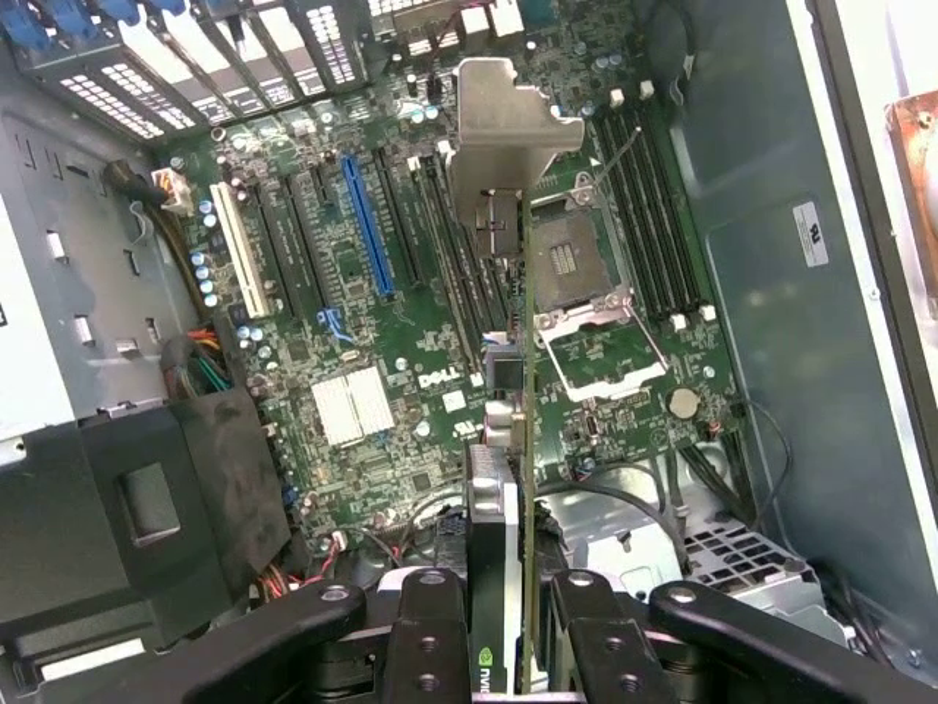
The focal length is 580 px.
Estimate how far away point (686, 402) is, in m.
0.38
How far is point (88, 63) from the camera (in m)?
0.27
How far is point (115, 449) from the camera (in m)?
0.24
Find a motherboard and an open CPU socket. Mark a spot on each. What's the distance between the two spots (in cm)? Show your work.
Motherboard: at (368, 395), depth ~ 37.0 cm
Open CPU socket: at (579, 280), depth ~ 37.8 cm
Offset across the image ~ 15.6 cm
Depth offset = 37.8 - 37.0 = 0.8 cm
Straight-line distance = sqrt(offset across the image**2 + depth offset**2) = sqrt(15.6**2 + 0.8**2) = 15.6 cm
